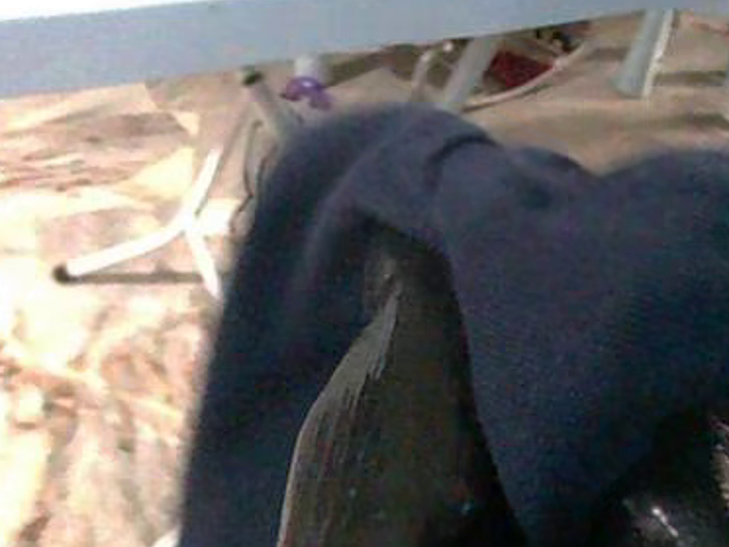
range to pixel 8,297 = 121.9 cm
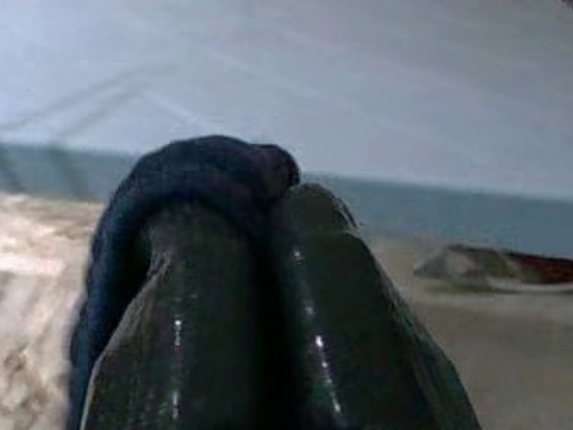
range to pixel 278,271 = 7.7 cm
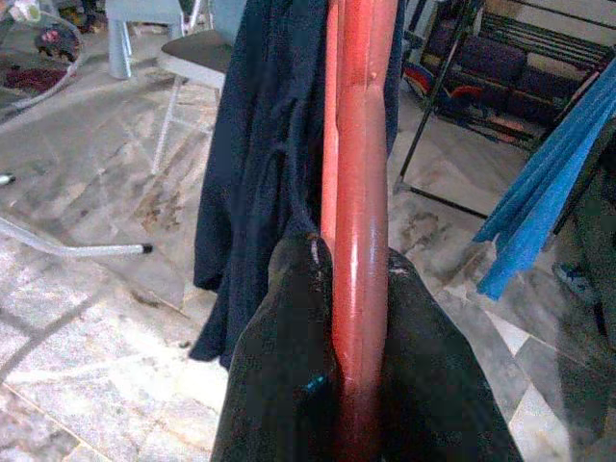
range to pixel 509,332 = 109.7 cm
